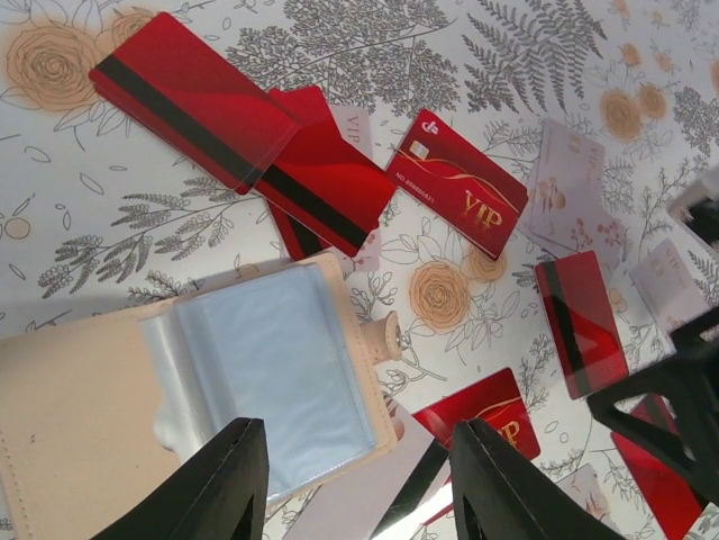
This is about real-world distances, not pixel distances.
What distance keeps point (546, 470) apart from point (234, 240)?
0.219m

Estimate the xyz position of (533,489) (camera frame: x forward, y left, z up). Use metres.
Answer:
(0.063, -0.023, -0.029)

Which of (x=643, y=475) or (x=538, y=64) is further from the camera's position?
(x=538, y=64)

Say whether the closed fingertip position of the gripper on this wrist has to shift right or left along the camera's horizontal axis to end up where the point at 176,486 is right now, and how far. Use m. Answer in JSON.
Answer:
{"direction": "left", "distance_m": 0.025}

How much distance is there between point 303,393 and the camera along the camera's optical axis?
0.226m

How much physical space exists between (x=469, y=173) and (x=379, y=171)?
6.1cm

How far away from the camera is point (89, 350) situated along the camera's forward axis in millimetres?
189

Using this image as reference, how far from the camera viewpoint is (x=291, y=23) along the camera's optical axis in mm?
269

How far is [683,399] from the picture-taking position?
203mm

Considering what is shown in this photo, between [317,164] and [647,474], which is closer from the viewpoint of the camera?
[317,164]

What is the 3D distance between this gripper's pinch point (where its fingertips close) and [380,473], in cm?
16.4

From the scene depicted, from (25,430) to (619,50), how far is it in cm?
44.2

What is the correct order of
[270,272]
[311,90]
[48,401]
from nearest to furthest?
[48,401]
[270,272]
[311,90]

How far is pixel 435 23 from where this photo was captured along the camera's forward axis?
308 mm

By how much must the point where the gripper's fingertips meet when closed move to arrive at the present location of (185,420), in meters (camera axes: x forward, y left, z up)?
(0.114, 0.076, -0.031)

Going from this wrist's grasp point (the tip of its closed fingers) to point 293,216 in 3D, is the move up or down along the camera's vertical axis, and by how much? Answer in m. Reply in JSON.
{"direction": "up", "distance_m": 0.061}

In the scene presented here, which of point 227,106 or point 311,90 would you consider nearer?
point 227,106

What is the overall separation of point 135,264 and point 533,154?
25.0cm

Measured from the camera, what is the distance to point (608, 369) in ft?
1.027

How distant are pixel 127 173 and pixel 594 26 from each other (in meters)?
0.350

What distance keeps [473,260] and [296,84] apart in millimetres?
141

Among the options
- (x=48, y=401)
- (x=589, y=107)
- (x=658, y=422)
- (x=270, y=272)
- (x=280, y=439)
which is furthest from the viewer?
(x=589, y=107)

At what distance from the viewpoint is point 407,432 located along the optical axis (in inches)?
9.95

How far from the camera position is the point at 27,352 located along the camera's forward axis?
6.82 inches

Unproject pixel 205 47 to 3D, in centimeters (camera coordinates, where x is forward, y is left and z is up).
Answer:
(24.5, 7.9, 11.3)

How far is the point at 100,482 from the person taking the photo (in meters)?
0.185

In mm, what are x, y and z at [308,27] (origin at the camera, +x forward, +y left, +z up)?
(273, 29, 137)
